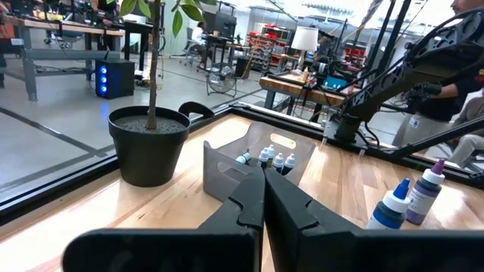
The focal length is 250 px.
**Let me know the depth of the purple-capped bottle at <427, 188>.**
Roughly 16.0 inches.

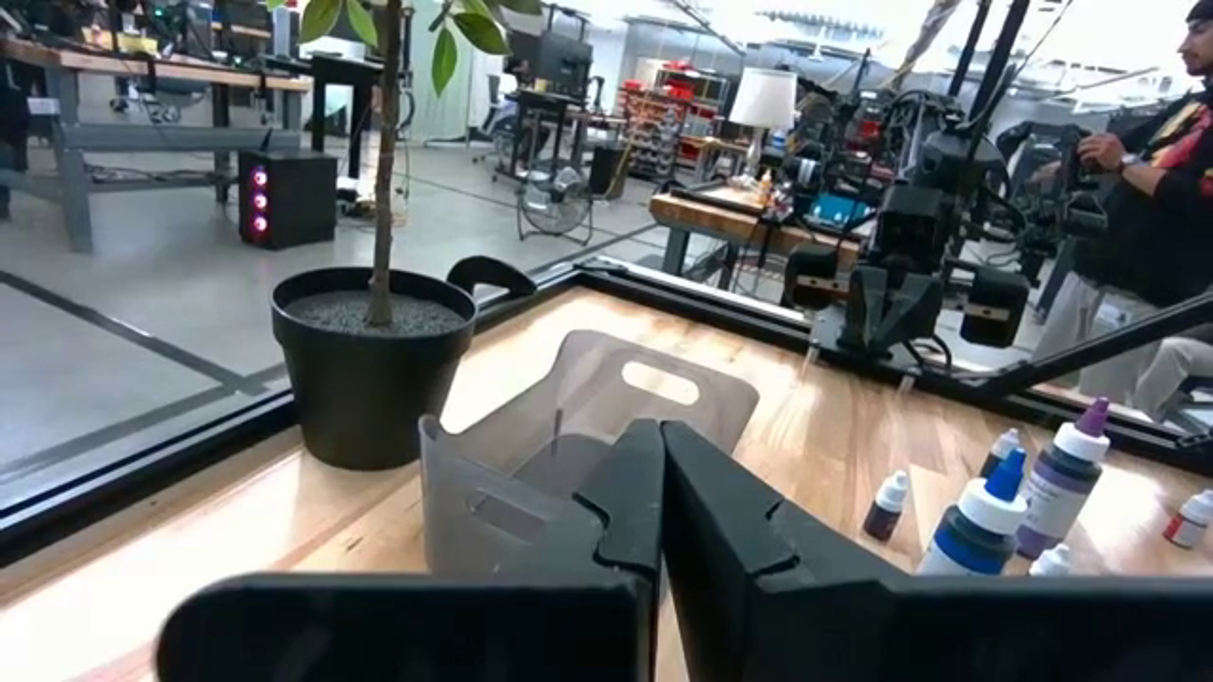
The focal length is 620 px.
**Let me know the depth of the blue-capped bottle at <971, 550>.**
Roughly 12.0 inches.

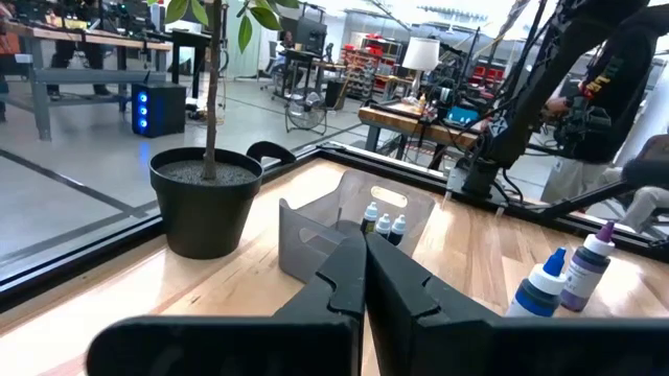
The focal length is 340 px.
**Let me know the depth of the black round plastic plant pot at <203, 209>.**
Roughly 13.5 inches.

